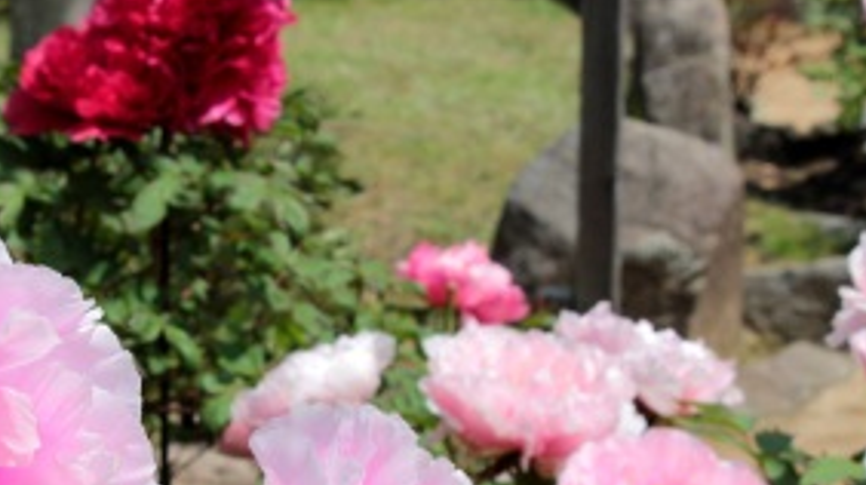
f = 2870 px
Of the spot at pixel (102, 93) and the spot at pixel (50, 363), is the latter farther from the camera?
(A) No
(B) Yes
A
Quick one: depth of the red peony flower seen at (161, 53)?
(A) 0.5 m
(B) 1.0 m
(C) 0.7 m
(D) 1.5 m
D
How far back from the lens is the spot at pixel (127, 59)?
(A) 0.4 m
(B) 0.7 m
(C) 1.5 m
(D) 0.2 m
C
Depth reading at the spot at pixel (47, 102)?
(A) 1.5 m
(B) 1.0 m
(C) 2.3 m
(D) 0.7 m
A
